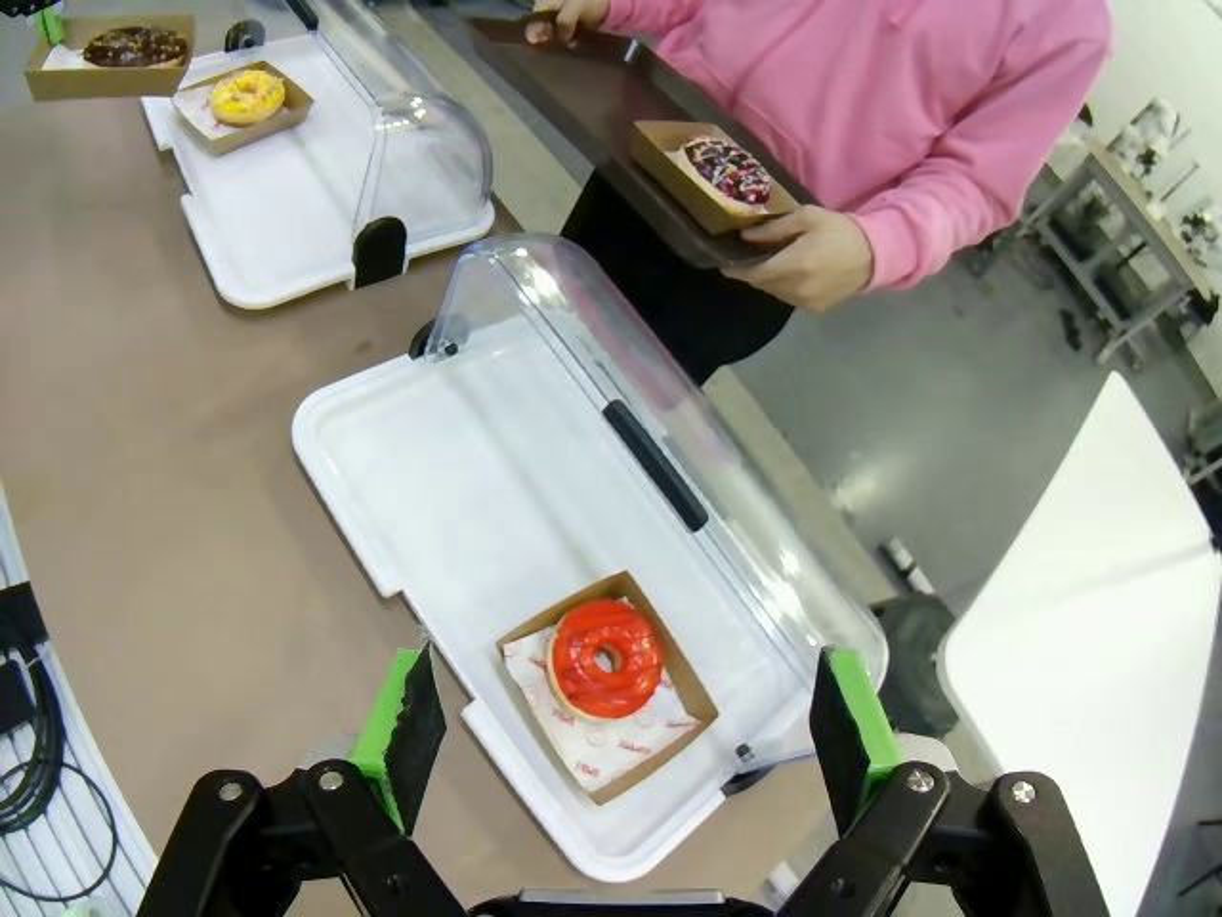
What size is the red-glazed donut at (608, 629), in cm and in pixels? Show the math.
True size ~ 9.1 cm
Edge pixels: (605, 600), (605, 717)
Size in the image = 717 - 600 = 117 px
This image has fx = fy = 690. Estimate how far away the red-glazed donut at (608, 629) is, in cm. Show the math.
Depth = focal length * true size / size in the image = 690 * 9.1 / 117 = 53.7 cm
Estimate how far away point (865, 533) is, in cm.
207.4
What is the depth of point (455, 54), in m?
2.372
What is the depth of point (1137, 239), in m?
4.062
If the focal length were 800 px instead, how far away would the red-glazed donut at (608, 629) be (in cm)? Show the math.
Depth = focal length * true size / size in the image = 800 * 9.1 / 117 = 62.2 cm
